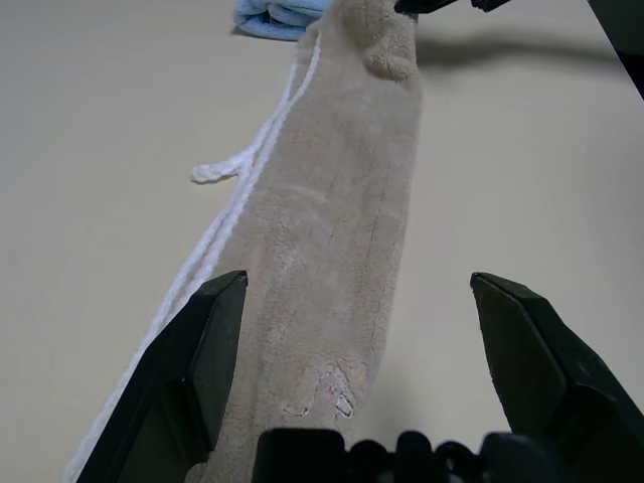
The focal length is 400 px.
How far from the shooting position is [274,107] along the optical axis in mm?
314

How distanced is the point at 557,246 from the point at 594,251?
20 mm

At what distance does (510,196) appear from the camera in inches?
10.37

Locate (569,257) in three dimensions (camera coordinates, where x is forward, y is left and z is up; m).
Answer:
(0.229, -0.143, -0.007)

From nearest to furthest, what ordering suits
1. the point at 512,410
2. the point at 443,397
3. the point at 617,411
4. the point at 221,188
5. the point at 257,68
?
the point at 617,411 < the point at 512,410 < the point at 443,397 < the point at 221,188 < the point at 257,68

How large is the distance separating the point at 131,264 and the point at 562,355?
8.29 inches

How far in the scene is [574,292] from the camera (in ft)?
0.70

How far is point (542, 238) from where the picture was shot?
23.8 cm

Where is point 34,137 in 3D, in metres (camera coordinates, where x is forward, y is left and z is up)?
(0.302, 0.222, 0.084)

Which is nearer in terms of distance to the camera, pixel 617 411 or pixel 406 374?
pixel 617 411

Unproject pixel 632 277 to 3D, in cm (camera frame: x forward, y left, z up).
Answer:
(21.8, -17.2, -1.7)

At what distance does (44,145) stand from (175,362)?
30.0cm

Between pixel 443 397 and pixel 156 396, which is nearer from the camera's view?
pixel 156 396

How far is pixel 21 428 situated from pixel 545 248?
0.921 ft

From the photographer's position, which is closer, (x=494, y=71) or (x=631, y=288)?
(x=631, y=288)

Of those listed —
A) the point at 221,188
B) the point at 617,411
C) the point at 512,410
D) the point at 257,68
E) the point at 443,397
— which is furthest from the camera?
the point at 257,68

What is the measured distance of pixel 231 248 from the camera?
203 millimetres

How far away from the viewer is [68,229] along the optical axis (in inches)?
9.37

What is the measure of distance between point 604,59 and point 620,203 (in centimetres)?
20.1

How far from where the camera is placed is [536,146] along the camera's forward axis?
29.7 cm

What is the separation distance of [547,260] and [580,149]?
0.12 metres

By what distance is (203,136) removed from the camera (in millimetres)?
292

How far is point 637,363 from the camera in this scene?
0.611ft
